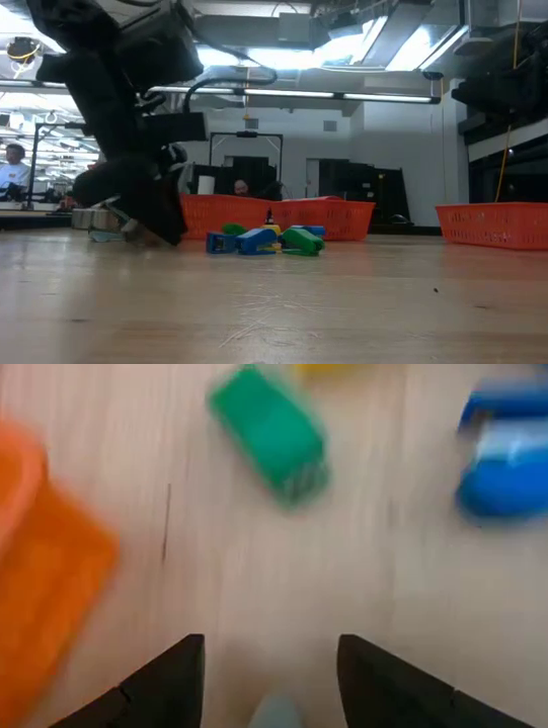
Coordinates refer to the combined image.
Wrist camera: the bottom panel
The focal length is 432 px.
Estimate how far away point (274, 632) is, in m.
0.121
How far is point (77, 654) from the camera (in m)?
0.137
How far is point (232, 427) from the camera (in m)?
0.120
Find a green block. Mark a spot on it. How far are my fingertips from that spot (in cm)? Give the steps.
Where the fingertips would meet: pixel (269, 653), depth ≈ 11.0 cm
Green block: pixel (269, 433), depth ≈ 11.4 cm
Forward = object depth - fingertip depth = 11.4 - 11.0 = 0.4 cm
Right of the fingertips ≈ 0.0 cm
Down from the fingertips ≈ -5.7 cm
Straight-line distance = √(forward² + right² + down²) = √(0.4² + 0.0² + (-5.7)²) = 5.7 cm
